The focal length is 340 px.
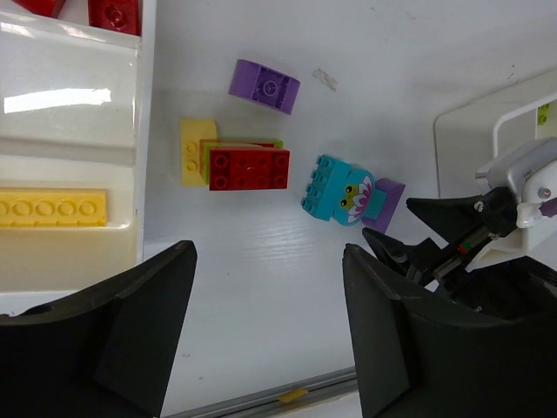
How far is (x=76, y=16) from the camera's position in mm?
254

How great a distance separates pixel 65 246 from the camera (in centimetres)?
28.0

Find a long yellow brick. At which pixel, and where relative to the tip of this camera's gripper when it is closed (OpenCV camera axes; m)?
(52, 210), offset (-0.184, -0.018, 0.135)

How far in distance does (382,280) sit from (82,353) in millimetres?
76

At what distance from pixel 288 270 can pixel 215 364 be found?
0.473 feet

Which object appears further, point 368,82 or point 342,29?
point 368,82

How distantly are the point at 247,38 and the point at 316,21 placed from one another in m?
0.07

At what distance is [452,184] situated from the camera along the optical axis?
1.333 ft

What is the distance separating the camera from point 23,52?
0.827 feet

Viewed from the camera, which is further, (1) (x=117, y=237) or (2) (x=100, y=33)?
(1) (x=117, y=237)

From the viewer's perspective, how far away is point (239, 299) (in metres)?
0.39

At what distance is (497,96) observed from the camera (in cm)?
39.9

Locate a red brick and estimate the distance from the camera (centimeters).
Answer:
(248, 168), 26.5 centimeters

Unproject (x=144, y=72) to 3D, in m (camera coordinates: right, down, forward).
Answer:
(-0.082, -0.085, 0.206)

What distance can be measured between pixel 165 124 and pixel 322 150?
16.1 centimetres

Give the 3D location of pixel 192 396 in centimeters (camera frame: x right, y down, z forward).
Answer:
(-10.4, 22.4, 41.2)

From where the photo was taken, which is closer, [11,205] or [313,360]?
[11,205]

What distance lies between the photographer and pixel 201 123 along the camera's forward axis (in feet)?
1.01

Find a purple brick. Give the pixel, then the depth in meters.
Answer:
(263, 85), 0.304 meters

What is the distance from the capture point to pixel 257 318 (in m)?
0.41
